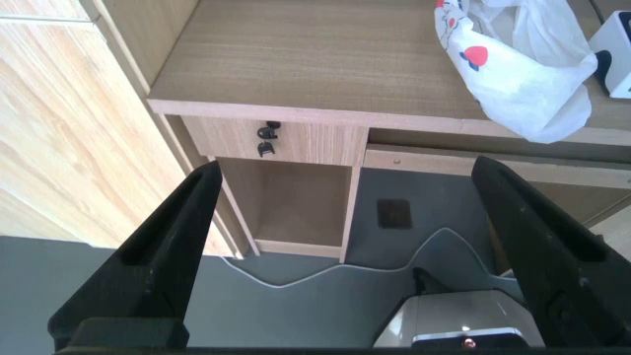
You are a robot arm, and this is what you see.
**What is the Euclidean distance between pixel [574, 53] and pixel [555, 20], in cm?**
About 7.6 centimeters.

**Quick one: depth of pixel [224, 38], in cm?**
52.9 centimeters from the camera.

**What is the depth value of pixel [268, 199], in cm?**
103.1 centimeters or so.

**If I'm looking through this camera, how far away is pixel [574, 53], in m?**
I'd say 0.475 meters.

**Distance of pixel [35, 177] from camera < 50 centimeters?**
Nope.

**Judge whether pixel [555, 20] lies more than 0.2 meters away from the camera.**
Yep.

